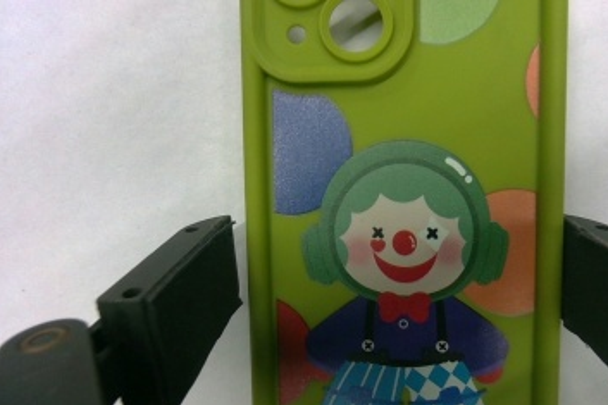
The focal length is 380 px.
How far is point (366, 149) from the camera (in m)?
0.081
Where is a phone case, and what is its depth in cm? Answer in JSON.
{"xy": [403, 90], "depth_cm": 8.0}
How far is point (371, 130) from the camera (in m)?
0.081
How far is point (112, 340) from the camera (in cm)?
5.7
